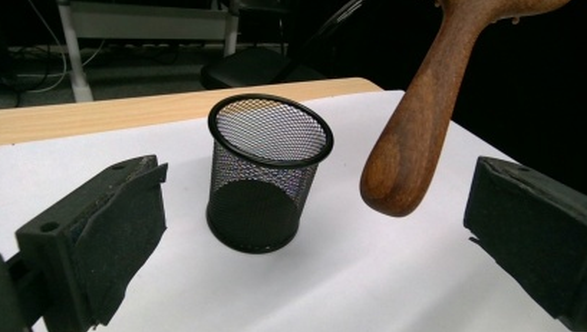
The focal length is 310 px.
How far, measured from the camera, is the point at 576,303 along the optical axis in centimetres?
6.4

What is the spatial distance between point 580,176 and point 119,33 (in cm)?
171.5

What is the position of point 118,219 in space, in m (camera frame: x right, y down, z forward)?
(-0.041, 0.013, 0.073)

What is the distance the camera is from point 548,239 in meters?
0.069

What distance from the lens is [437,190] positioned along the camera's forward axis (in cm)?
37.9

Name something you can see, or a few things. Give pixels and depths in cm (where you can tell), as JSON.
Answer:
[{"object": "brush handle", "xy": [421, 117], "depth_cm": 13.7}, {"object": "black mesh cup", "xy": [267, 173]}]

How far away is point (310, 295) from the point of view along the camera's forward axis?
9.31 inches

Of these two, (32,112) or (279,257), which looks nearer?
(279,257)

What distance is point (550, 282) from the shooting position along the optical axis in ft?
0.226

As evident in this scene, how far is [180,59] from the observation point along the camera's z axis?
1978mm

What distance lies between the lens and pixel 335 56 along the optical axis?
1.144 meters

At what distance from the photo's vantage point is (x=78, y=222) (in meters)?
0.062

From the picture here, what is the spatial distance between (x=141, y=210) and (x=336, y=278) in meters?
0.203

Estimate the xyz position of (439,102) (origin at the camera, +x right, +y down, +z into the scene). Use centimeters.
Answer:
(6.5, -2.8, 13.8)

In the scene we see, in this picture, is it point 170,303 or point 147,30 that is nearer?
point 170,303

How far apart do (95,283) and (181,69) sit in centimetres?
201.7

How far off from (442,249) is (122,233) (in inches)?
11.98

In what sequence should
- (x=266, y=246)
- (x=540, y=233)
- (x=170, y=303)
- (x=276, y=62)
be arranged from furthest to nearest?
(x=276, y=62)
(x=266, y=246)
(x=170, y=303)
(x=540, y=233)
